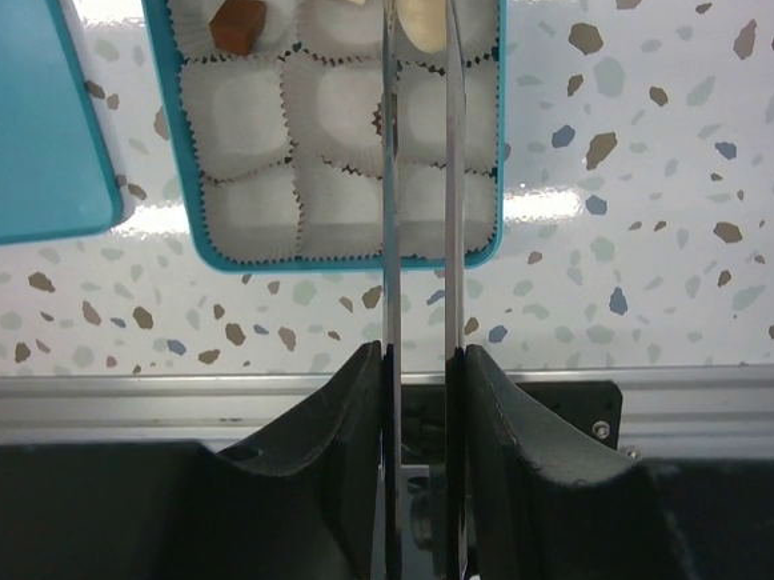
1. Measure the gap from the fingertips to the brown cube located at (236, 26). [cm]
23.6 cm.
